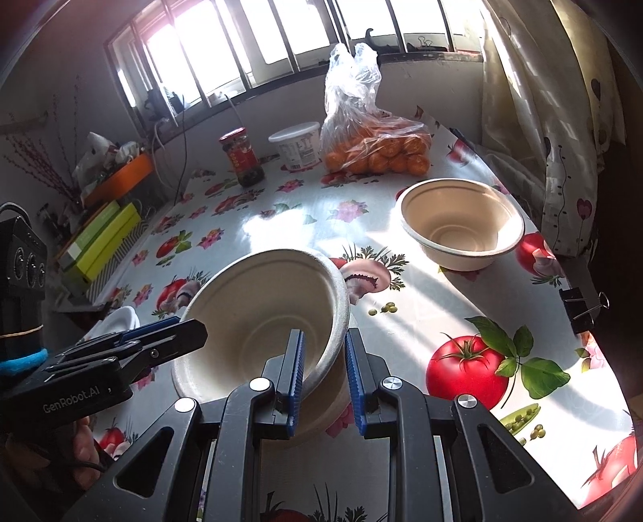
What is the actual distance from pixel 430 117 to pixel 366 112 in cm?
20.4

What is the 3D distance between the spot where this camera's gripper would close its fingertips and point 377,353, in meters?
0.081

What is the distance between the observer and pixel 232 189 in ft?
1.865

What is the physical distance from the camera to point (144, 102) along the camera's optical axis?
543mm

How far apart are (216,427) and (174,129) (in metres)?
0.856

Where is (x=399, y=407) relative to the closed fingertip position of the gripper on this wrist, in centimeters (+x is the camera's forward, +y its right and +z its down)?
(-6.2, 2.4, 0.6)

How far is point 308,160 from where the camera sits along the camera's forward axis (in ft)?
1.646

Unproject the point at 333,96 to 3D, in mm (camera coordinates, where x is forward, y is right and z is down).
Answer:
(359, 22, -313)

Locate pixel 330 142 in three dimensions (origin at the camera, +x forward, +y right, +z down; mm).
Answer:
(411, 17, -241)

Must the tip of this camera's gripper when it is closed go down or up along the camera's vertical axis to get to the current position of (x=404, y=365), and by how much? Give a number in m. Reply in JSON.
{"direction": "down", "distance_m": 0.036}

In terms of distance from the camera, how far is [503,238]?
197mm

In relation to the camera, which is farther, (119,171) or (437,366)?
(119,171)

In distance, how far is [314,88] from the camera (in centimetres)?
50.7

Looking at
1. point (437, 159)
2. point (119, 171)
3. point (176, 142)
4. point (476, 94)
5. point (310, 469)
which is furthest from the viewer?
point (176, 142)

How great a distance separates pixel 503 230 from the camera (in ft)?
0.657

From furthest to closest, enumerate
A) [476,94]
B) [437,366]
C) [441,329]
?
[476,94], [441,329], [437,366]

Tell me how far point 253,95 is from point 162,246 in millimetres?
462

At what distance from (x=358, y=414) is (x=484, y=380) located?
13.6 centimetres

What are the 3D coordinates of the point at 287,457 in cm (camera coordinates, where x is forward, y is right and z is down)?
(14.7, -2.6, 13.9)

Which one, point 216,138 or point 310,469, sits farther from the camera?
point 216,138

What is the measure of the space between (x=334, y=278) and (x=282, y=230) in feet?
0.753

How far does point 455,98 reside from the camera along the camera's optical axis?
45.6 cm

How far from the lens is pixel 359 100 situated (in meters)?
0.349

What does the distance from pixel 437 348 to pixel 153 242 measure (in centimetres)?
63.4

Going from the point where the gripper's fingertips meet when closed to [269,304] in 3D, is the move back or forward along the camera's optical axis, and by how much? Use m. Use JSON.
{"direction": "forward", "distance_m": 0.067}

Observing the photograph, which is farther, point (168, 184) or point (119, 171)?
point (168, 184)

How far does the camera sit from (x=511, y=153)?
0.447 meters
